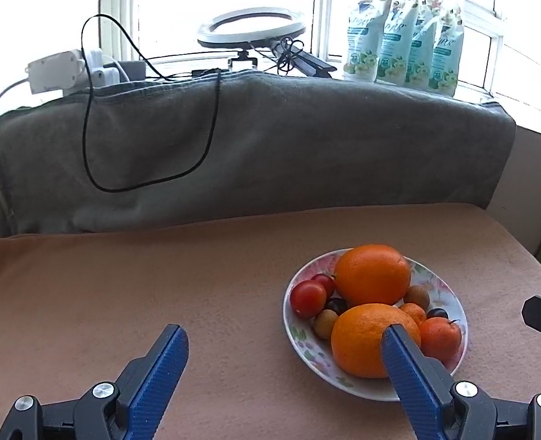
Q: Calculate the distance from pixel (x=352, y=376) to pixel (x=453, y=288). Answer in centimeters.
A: about 19.2 cm
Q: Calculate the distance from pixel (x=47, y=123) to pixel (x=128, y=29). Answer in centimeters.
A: about 78.6 cm
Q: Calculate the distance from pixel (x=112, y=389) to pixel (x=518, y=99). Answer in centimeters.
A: about 188.5 cm
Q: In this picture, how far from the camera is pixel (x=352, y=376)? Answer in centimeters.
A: about 21.0 cm
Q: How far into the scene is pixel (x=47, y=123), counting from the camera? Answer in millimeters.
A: about 295 mm
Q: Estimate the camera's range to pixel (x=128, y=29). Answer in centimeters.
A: about 82.2 cm
